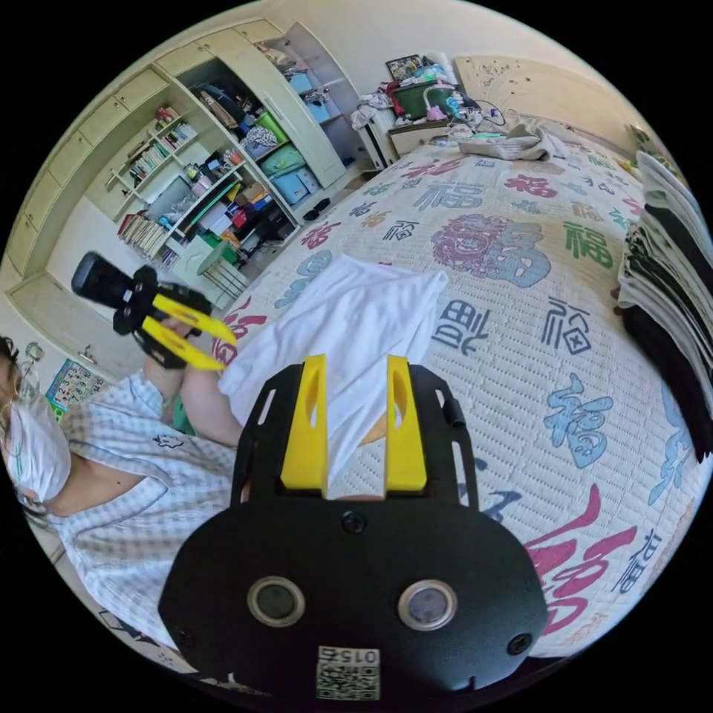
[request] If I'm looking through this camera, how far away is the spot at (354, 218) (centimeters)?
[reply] ~39.7 centimeters.
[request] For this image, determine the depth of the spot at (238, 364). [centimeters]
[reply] ~31.5 centimeters.
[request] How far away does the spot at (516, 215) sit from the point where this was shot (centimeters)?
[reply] ~21.8 centimeters.
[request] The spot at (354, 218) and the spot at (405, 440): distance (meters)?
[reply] ~0.474 meters.
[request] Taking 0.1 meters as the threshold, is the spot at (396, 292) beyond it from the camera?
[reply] Yes.
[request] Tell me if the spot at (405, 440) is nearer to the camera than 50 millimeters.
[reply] No.
